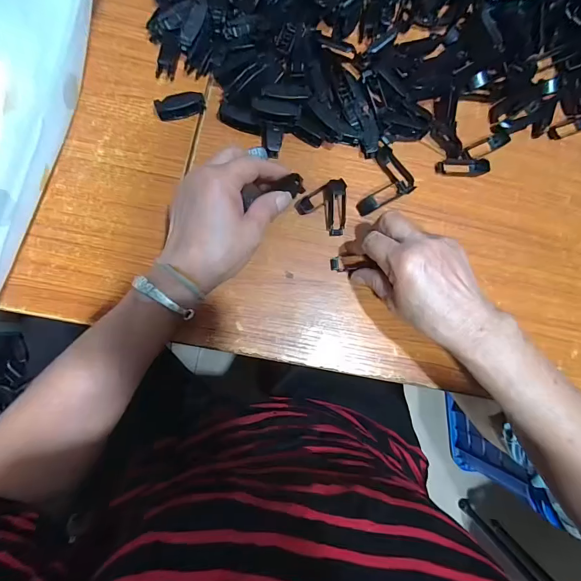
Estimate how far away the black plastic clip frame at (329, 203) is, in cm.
36.4
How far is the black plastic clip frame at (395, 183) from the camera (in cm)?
37.8
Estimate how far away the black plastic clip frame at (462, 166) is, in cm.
39.3
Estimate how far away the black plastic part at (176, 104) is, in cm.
36.3
